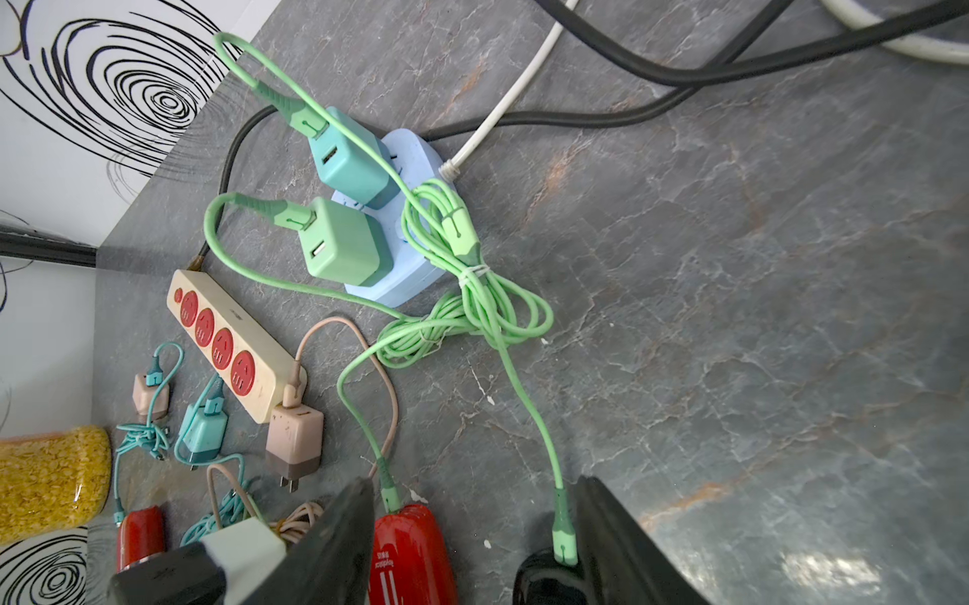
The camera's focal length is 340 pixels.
If a crop box centered on the light blue power strip at 415,160 were slid until it was centered on the beige power strip at 244,354, would it slide left or right?

left

If something is placed just left of the beige power strip at 244,354 in the picture, is it on the side of the beige power strip at 244,354 that faces the light blue power strip at 415,160?

no

